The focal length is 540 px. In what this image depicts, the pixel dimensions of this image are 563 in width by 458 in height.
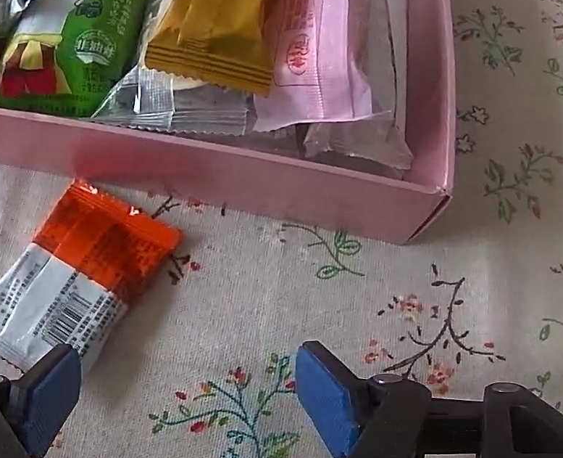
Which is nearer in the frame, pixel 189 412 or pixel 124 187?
pixel 189 412

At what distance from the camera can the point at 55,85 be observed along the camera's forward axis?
0.177 meters

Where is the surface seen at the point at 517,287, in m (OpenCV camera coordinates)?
(0.096, 0.023, 0.204)

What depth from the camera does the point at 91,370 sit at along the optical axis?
0.176m

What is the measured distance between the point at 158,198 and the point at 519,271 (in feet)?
0.486

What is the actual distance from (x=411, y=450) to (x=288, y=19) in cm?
14.9

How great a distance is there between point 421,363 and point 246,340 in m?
0.064

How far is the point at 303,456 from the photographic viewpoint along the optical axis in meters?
0.173

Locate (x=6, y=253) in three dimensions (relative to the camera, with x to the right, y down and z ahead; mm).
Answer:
(-104, 10, 187)

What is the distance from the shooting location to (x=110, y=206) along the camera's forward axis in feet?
0.644

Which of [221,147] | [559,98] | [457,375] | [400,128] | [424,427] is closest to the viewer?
[424,427]

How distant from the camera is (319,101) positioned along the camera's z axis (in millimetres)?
169

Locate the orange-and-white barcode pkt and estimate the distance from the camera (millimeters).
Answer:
(75, 281), 176 millimeters

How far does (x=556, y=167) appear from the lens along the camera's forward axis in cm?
22.9

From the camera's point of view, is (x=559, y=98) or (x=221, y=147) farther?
(x=559, y=98)

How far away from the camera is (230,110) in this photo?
16.9 cm

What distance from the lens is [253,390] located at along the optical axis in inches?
7.10

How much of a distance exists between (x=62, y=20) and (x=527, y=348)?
21.5 cm
